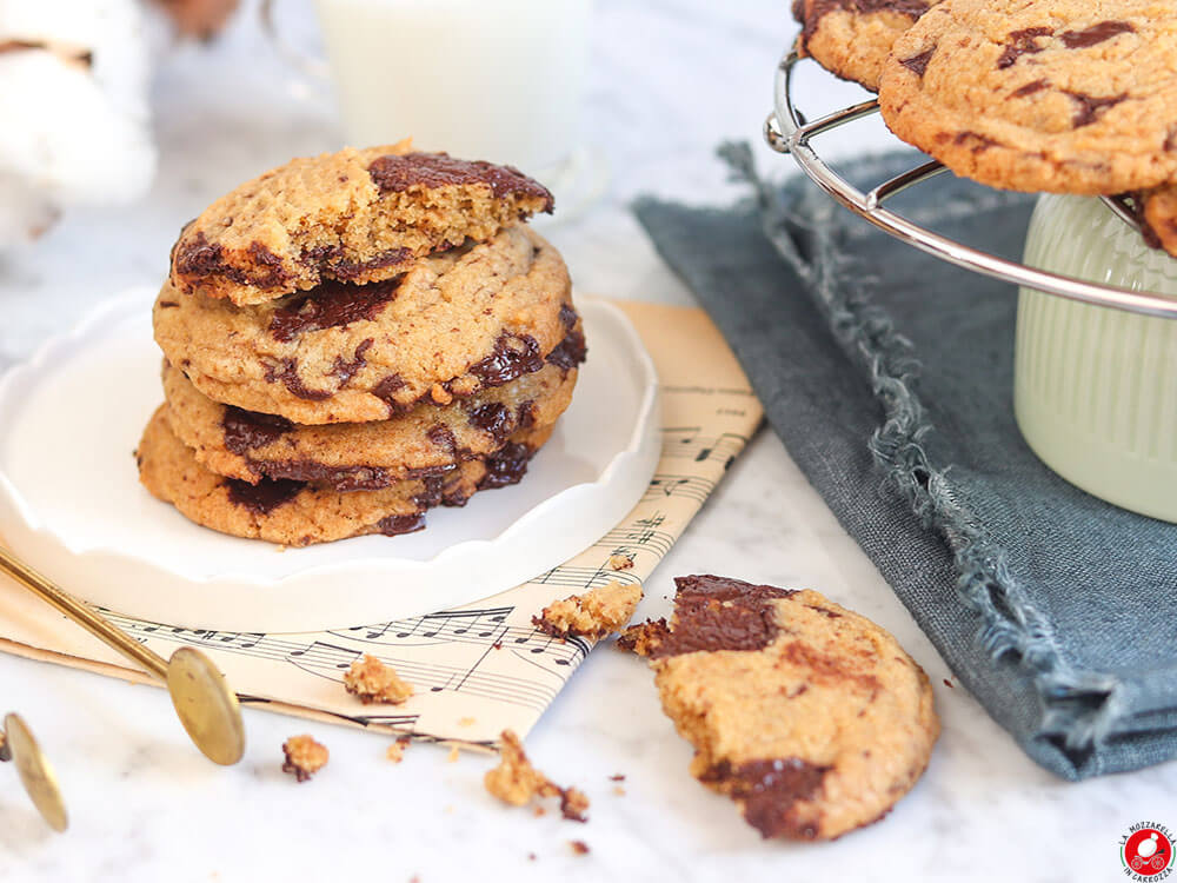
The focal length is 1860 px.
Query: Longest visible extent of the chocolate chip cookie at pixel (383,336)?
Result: 8.0 cm.
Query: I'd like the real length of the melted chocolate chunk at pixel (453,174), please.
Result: 3.7 cm.
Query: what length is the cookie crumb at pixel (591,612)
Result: 2.1 cm.
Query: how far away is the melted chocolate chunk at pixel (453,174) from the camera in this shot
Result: 37.7 cm.
